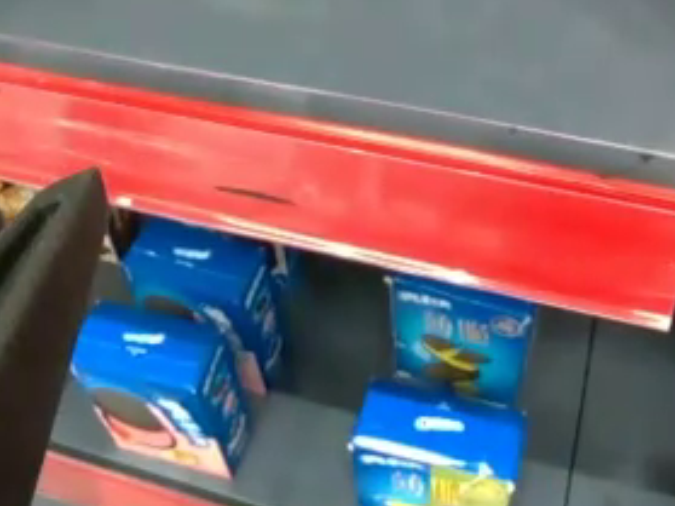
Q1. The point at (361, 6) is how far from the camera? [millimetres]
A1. 258 mm

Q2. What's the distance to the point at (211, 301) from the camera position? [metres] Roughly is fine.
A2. 0.52 m

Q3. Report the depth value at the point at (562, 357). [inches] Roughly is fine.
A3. 25 in

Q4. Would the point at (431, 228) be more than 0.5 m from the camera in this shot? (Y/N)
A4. N

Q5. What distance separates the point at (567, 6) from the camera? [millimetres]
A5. 248 mm

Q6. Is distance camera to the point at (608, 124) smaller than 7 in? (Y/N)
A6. N

